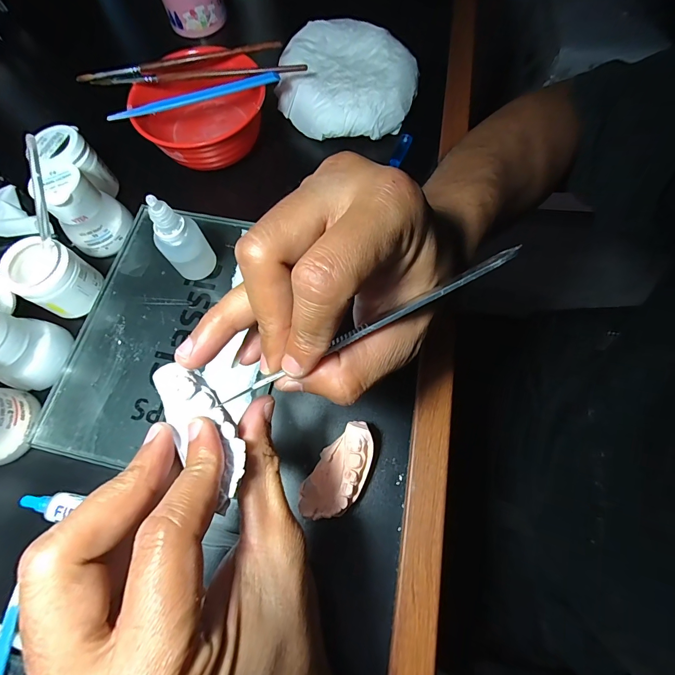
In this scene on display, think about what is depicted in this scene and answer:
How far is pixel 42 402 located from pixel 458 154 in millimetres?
341

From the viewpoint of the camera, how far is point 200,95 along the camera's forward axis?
0.929 ft

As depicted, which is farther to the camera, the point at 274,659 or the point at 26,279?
the point at 26,279

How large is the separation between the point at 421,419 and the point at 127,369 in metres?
0.210

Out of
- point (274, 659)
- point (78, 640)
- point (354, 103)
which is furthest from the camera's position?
point (354, 103)

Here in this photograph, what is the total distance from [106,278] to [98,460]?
0.141 metres

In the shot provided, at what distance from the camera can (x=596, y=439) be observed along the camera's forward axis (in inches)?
13.16

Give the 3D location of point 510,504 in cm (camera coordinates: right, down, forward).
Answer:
(19.1, 18.3, 41.5)

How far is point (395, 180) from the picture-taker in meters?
0.125

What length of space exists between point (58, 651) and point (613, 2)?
1119 millimetres

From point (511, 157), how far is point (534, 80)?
0.888 meters

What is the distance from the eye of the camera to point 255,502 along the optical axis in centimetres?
14.9

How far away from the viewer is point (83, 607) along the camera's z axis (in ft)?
0.352

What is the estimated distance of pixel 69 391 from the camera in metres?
0.258

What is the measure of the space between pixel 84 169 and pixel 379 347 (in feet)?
0.950

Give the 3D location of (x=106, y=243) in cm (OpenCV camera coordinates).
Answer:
(-18.6, -7.6, 28.7)

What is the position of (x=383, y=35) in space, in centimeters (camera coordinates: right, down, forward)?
(4.2, -27.2, 31.9)

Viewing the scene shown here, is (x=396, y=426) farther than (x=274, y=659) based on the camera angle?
Yes

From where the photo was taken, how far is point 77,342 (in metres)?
0.270

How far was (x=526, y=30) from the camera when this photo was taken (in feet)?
2.483

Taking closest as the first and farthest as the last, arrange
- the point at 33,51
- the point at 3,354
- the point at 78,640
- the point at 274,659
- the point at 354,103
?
the point at 78,640 → the point at 274,659 → the point at 3,354 → the point at 354,103 → the point at 33,51

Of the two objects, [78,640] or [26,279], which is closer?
[78,640]

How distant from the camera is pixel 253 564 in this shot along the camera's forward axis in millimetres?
136
